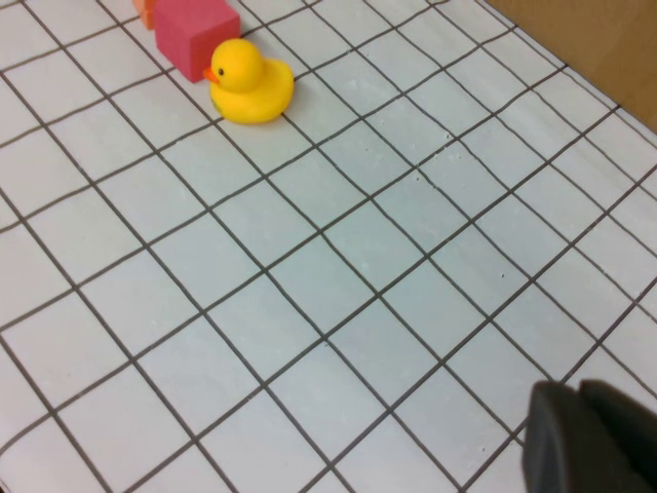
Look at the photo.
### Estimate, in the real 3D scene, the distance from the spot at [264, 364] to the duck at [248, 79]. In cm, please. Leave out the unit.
16.2

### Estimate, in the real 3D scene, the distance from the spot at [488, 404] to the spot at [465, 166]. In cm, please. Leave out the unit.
15.1

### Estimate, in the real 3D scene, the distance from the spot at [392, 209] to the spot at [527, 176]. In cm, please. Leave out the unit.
9.6

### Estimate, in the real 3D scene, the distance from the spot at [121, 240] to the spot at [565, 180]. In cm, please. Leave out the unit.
27.2

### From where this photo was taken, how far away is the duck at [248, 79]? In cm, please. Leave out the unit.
35.6

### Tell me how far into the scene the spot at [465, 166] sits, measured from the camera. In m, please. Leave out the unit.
0.391

